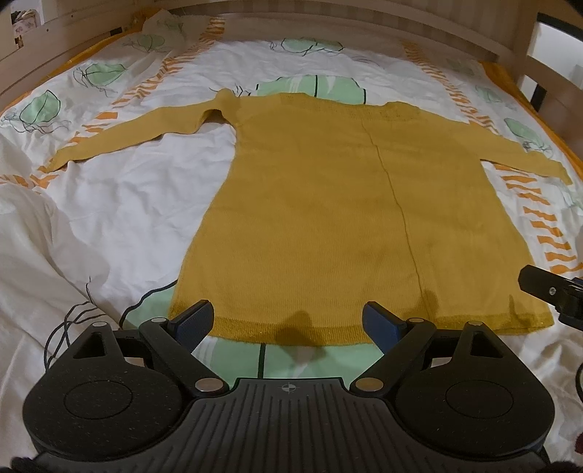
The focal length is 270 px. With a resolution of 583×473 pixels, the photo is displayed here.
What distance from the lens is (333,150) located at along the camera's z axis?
13.25 inches

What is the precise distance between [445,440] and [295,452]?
1.21 inches

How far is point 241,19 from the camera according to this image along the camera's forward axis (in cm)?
83.6

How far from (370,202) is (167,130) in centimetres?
31.0

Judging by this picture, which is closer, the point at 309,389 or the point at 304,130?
the point at 309,389

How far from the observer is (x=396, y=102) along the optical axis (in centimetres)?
44.7

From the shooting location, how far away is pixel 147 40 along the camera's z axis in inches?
24.74

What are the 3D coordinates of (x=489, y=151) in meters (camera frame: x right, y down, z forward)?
(0.373, -0.172, 0.381)

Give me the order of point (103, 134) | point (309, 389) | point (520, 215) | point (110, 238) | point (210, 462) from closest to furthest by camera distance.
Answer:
point (210, 462) < point (309, 389) < point (110, 238) < point (520, 215) < point (103, 134)

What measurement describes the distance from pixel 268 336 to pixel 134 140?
13.89 inches

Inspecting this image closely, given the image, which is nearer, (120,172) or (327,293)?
(327,293)

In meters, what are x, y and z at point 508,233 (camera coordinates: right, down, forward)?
(0.272, -0.012, 0.253)

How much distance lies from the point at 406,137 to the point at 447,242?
20.9 centimetres

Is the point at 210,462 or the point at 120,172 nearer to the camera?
the point at 210,462

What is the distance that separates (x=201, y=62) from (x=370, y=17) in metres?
0.809

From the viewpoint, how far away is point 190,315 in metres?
0.111

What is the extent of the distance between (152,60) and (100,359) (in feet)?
2.879

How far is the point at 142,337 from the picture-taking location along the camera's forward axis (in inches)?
3.21

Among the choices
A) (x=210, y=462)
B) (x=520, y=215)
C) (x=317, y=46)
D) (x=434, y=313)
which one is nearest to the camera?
(x=210, y=462)

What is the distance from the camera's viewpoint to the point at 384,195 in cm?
28.2

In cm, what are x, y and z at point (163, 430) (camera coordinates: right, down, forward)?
(-2.6, 3.9, 4.3)

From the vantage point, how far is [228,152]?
33.1cm

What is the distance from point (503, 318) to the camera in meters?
0.188
